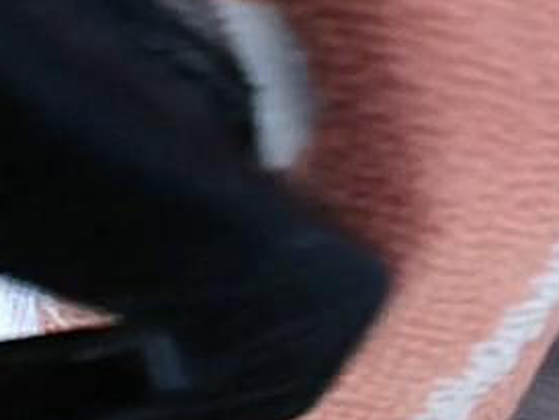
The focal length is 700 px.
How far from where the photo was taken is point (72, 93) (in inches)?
1.02

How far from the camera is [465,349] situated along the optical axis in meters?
0.052

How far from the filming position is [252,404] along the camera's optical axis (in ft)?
0.135

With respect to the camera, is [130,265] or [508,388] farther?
[508,388]

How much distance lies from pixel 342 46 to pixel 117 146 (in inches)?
0.94

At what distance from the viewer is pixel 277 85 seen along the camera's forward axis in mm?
50

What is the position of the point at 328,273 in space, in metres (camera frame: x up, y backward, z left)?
(-0.003, -0.038, -0.003)

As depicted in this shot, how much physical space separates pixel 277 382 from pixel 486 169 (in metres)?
0.021

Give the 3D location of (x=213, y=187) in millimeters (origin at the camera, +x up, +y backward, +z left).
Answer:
(1, -32, 3)

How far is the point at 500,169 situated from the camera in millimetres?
47

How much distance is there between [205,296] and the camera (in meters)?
0.035

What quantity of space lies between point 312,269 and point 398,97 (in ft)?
0.051

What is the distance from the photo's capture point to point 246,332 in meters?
0.039

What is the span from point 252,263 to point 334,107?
0.017m

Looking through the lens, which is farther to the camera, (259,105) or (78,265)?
(259,105)

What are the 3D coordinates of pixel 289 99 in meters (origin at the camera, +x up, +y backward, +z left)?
(0.008, -0.049, -0.001)

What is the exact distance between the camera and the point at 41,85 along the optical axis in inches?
0.97

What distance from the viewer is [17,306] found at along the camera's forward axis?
116 mm
